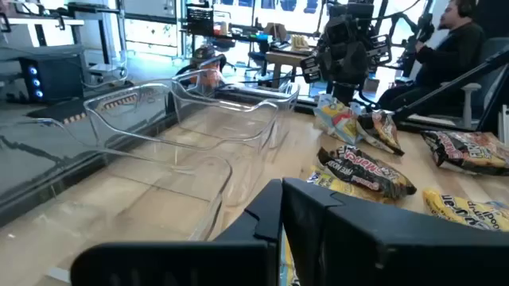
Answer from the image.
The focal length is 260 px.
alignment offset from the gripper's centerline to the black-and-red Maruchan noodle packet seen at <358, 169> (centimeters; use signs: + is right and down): (+14.6, +11.5)
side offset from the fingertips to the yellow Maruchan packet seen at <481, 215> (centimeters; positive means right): +26.0
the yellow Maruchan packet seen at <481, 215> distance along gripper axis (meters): 0.164
